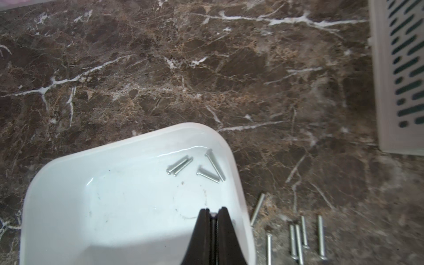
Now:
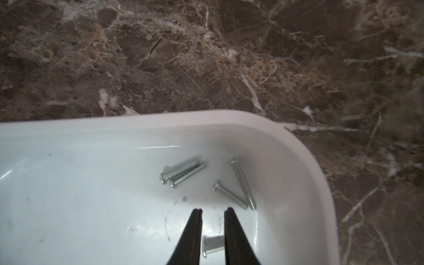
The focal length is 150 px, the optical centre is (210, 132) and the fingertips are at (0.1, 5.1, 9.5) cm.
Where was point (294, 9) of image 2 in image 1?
[229, 65]
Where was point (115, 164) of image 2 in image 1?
[142, 169]
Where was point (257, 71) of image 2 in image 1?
[214, 101]
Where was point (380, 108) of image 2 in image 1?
[294, 105]
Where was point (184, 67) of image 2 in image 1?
[174, 109]
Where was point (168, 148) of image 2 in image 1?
[169, 154]
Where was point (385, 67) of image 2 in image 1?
[290, 81]
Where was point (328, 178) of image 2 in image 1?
[269, 155]
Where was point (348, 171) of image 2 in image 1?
[282, 148]
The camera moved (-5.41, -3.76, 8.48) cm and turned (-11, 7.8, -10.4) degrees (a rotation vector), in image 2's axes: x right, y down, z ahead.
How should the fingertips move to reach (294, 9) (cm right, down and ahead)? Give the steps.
Match in image 1: (229, 65)
Lens distortion: small
Without the rotation = (229, 65) rotated by (11, -7.8, 10.4) degrees = (225, 31)
Shift in x = 225 − 294 = -69 px
Pixels from centre = 225 − 210 = 15 px
Depth = (focal length × move right − pixels from centre × move ahead) / shift = (150 × (-5.41) − 15 × 8.48) / (-69) = (-811.5 − 127.2) / (-69) = -938.7 / (-69) = 13.6 cm
Right of the camera ≈ 7.7 cm
Down from the camera ≈ -10.5 cm
Offset = (right, down, depth) − fingertips = (7.7, -10.5, 13.6) − (0.1, 5.1, 9.5) = (7.6, -15.6, 4.1) cm
Between the fingers? no
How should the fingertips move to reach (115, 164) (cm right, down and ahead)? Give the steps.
Match in image 1: (142, 169)
Lens distortion: small
Without the rotation = (142, 169) rotated by (11, -7.8, 10.4) degrees = (114, 126)
Shift in y = 126 − 164 = -38 px
Pixels from centre = 126 − 132 = -6 px
Depth = (focal length × move down − pixels from centre × move ahead) / shift = (150 × (-3.76) − (-6) × 8.48) / (-38) = (-564 − (-50.88)) / (-38) = -513.12 / (-38) = 13.5 cm
Right of the camera ≈ -8.5 cm
Down from the camera ≈ 2.7 cm
Offset = (right, down, depth) − fingertips = (-8.5, 2.7, 13.5) − (0.1, 5.1, 9.5) = (-8.6, -2.4, 4.0) cm
Between the fingers? no
